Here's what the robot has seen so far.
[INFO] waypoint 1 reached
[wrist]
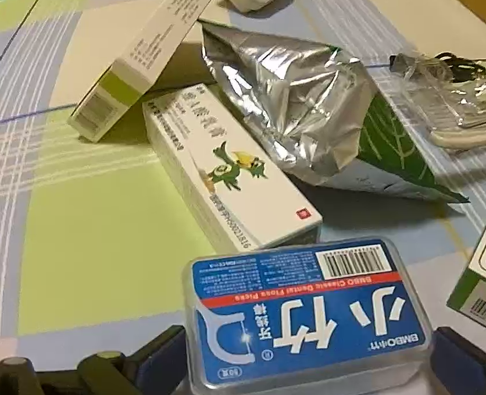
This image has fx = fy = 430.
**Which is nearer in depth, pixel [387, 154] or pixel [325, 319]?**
Pixel [325, 319].

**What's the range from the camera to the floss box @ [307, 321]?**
Around 13.4 centimeters.

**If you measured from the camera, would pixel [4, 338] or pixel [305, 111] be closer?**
Pixel [4, 338].

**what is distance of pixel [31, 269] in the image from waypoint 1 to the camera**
Around 19.9 centimeters.

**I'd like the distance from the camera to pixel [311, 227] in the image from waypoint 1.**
Around 17.9 centimeters.

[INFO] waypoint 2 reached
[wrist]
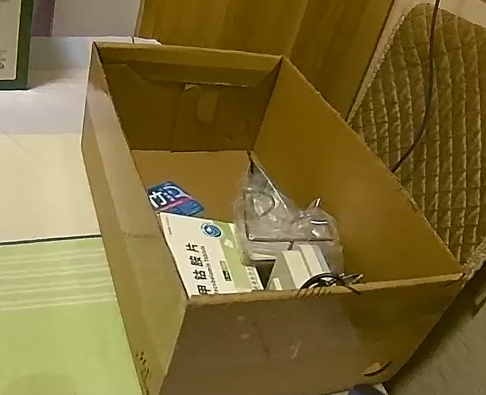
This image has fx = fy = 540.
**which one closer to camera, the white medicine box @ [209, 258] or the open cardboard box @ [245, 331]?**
The open cardboard box.

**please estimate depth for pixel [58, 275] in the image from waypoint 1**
Around 19.7 centimeters.

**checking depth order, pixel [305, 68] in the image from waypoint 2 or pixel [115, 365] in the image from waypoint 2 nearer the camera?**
Pixel [115, 365] in the image from waypoint 2.

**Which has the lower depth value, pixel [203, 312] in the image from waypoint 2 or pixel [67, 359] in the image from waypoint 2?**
Pixel [203, 312] in the image from waypoint 2.

